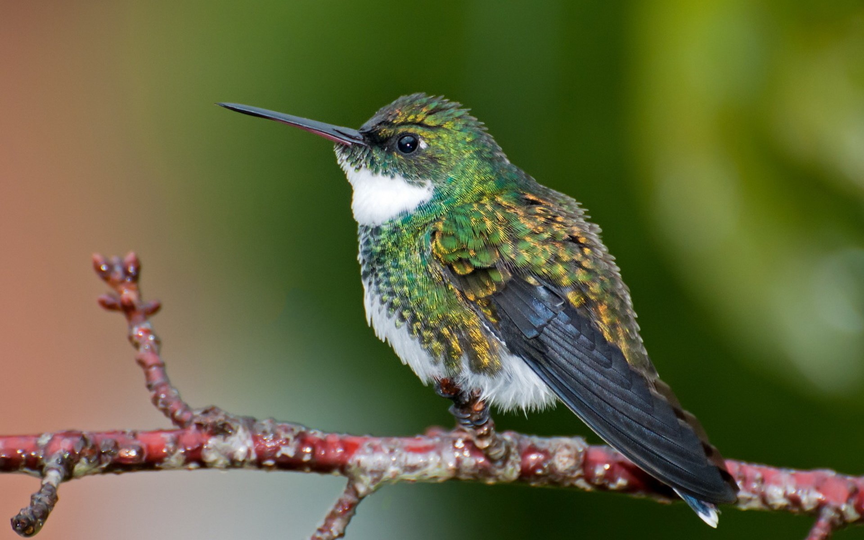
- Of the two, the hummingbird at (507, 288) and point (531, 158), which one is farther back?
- point (531, 158)
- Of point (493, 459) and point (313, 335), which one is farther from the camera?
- point (313, 335)
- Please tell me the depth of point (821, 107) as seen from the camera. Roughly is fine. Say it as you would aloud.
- two hundred six millimetres
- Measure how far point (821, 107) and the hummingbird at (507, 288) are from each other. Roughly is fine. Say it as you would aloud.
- fifty-five millimetres
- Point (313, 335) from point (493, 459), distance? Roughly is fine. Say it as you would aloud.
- ninety-five millimetres
